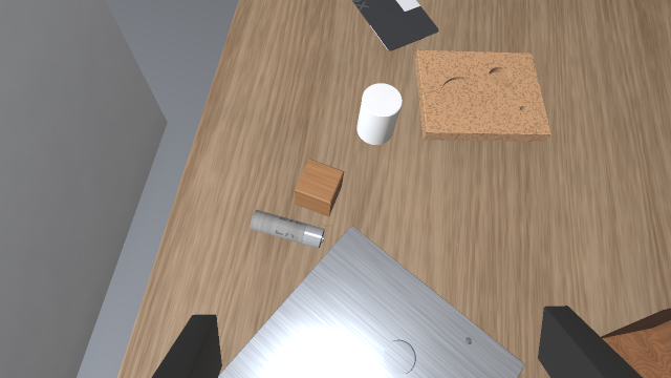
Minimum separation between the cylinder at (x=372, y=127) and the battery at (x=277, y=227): 8.1 centimetres
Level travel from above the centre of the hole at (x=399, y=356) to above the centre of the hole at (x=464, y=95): 20.9 centimetres
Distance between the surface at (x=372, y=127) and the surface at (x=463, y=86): 9.6 centimetres
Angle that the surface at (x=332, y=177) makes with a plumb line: 89°
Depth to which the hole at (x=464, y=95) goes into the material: 0.4 centimetres
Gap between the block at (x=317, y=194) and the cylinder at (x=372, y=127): 4.3 centimetres
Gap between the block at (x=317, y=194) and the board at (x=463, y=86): 7.8 centimetres
